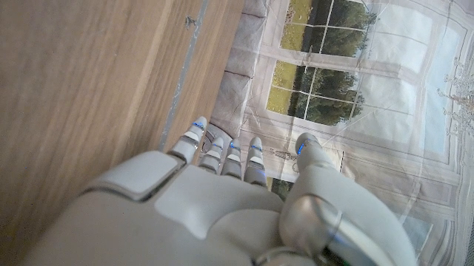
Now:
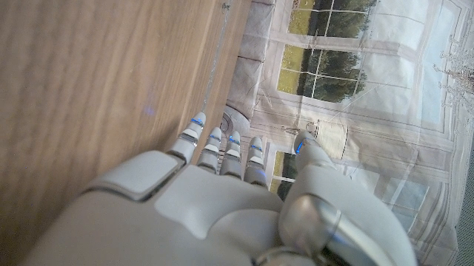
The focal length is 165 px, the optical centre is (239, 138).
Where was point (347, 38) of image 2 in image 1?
[344, 56]
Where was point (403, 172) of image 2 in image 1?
[404, 207]
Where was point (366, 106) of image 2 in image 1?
[364, 131]
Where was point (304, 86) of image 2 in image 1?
[296, 106]
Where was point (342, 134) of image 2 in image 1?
[337, 161]
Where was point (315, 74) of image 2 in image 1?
[309, 93]
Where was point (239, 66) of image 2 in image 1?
[226, 81]
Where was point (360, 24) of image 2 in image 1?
[358, 42]
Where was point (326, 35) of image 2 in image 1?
[321, 53]
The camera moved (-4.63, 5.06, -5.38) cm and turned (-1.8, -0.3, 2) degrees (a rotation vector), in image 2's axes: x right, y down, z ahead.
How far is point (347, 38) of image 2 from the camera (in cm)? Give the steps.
Match in image 1: (344, 56)
Lens distortion: small, but non-square pixels can throw off triangulation
Depth ≈ 53.7 cm
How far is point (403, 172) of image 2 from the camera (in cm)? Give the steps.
Match in image 1: (404, 207)
Lens distortion: small, but non-square pixels can throw off triangulation
Depth ≈ 54.2 cm
